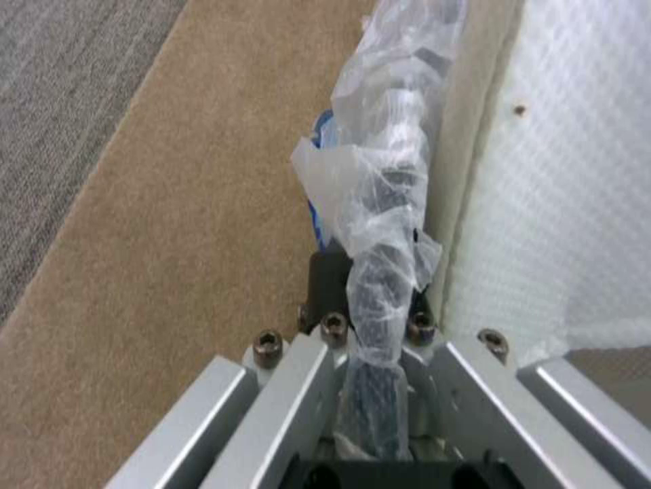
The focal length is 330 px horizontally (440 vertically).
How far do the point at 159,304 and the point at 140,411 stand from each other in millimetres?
89

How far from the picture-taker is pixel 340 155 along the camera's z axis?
125mm

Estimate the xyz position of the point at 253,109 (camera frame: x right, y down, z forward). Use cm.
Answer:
(-11.1, -15.6, 50.4)

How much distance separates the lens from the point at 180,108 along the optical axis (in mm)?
480

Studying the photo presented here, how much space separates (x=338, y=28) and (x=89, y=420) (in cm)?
57.3

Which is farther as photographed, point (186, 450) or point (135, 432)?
point (135, 432)

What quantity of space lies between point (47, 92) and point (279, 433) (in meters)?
0.58

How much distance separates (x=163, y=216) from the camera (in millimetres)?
421

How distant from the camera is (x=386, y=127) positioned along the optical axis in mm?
121

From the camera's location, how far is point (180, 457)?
0.06 metres

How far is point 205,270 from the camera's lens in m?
0.41

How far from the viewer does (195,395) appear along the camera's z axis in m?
0.07

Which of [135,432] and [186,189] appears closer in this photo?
[135,432]

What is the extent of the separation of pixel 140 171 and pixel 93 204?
0.203 feet

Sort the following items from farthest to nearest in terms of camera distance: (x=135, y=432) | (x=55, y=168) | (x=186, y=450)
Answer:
(x=55, y=168) → (x=135, y=432) → (x=186, y=450)

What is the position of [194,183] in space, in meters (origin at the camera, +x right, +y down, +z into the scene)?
(-0.176, -0.063, 0.444)

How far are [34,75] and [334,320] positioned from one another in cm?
58.1

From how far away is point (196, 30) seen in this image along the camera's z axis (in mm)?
535

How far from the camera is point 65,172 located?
423 millimetres

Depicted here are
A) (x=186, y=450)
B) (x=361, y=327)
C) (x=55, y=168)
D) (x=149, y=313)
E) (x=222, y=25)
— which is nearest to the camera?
(x=186, y=450)

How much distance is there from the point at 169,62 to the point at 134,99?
7.1 centimetres

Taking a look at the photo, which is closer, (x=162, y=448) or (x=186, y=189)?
(x=162, y=448)

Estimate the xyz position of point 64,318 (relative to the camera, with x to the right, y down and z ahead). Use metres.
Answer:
(-0.288, 0.059, 0.360)
